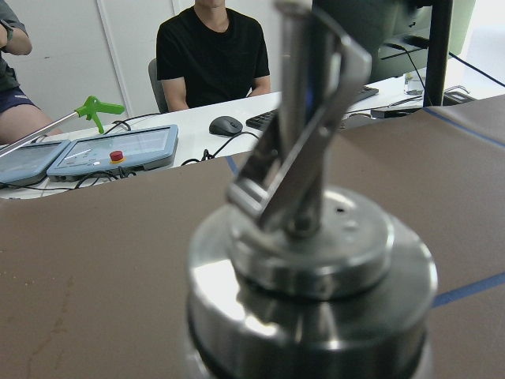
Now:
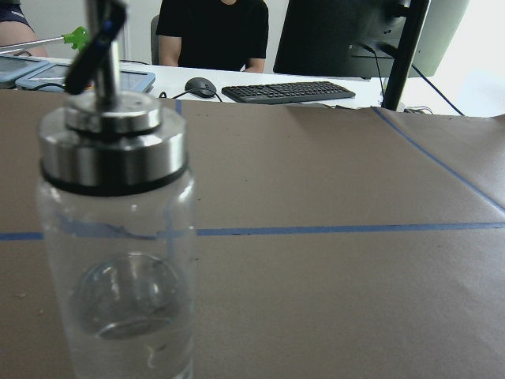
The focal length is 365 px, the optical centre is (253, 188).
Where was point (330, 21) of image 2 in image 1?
[355, 31]
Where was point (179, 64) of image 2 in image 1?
[188, 104]
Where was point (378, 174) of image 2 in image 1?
[482, 192]
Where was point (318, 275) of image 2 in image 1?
out of view
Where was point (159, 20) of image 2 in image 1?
[157, 64]
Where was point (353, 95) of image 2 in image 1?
[376, 91]
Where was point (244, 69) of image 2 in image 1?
[251, 92]
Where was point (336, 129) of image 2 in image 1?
[404, 146]
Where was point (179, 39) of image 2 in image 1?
[182, 79]
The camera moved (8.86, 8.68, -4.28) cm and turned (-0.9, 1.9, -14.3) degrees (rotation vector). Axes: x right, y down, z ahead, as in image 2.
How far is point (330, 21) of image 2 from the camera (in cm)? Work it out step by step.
Match in image 1: (355, 31)
Lens distortion: small
With the camera's turn undone = (355, 31) rotated by (0.9, -1.9, 14.3) degrees = (379, 54)
Shift in x = 379 - 330 = 49 px
Pixels from centre = 379 - 253 = 126 px
Depth = (focal length * move right - pixels from centre * move ahead) / shift = (365 * 8.86 - 126 * (-4.28)) / 49 = (3233.9 - (-539.28)) / 49 = 3773.18 / 49 = 77.0 cm
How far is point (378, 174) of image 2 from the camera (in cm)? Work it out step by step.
Match in image 1: (482, 192)
Lens distortion: small
With the camera's turn undone = (482, 192) rotated by (0.9, -1.9, 14.3) degrees = (458, 240)
Shift in x = 458 - 378 = 80 px
Pixels from centre = 458 - 253 = 205 px
Depth = (focal length * move right - pixels from centre * move ahead) / shift = (365 * 8.86 - 205 * (-4.28)) / 80 = (3233.9 - (-877.4)) / 80 = 4111.3 / 80 = 51.4 cm
